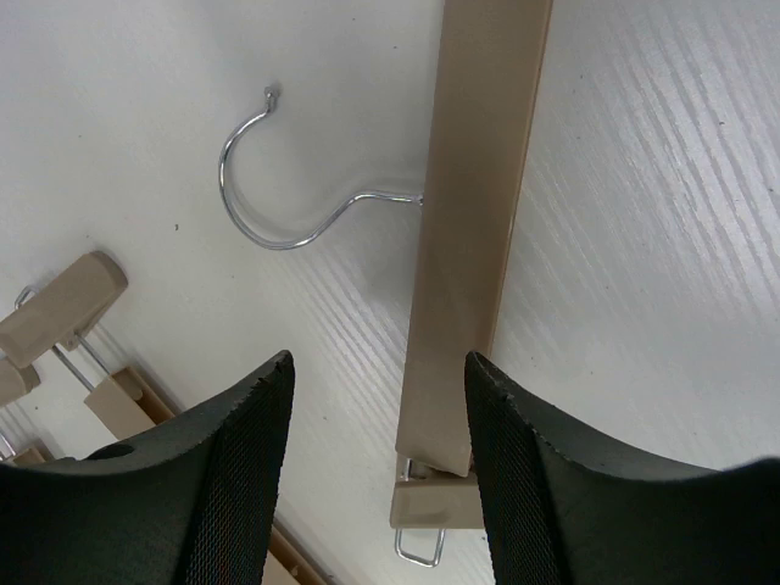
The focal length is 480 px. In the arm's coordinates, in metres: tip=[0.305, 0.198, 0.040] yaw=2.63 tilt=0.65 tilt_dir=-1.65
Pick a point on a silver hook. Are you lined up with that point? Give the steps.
Silver hook: pixel (272, 94)
Going straight down, the gripper lands at: (401, 331)
Error right in the image: about -0.046 m
Error up in the image: about 0.081 m
Image right, in the arm's axes = (cos(yaw), sin(yaw)) = (cos(2.63), sin(2.63)) = (-0.872, 0.490)
Image up, in the arm's axes = (-sin(yaw), cos(yaw)) = (-0.490, -0.872)
Move = error right * image right + error up * image up = -0.046 * (-0.872, 0.490) + 0.081 * (-0.490, -0.872) = (0.000, -0.093) m
Goal = tip + move = (0.305, 0.198) + (0.000, -0.093) = (0.305, 0.105) m
Length of the move = sqrt(0.000^2 + (-0.093)^2) = 0.093 m
Lined up (within 0.02 m)? 0.093 >= 0.02, so no
